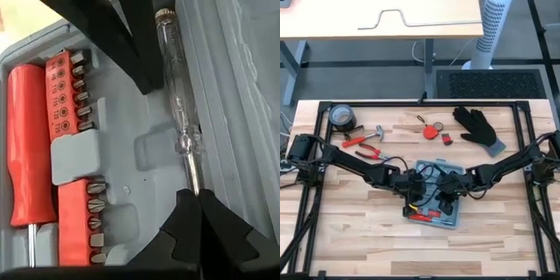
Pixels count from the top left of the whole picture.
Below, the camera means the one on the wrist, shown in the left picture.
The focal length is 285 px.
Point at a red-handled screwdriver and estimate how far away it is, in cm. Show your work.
Location: (27, 150)
Opposite edges: (24, 65), (35, 258)
Size in the image = sqrt((35 - 24)**2 + (258 - 65)**2) = 193 px
True size ~ 10.7 cm
Distance = focal length * true size / size in the image = 285 * 10.7 / 193 = 15.8 cm
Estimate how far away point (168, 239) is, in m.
0.07
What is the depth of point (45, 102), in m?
0.16
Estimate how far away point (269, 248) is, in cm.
6.5
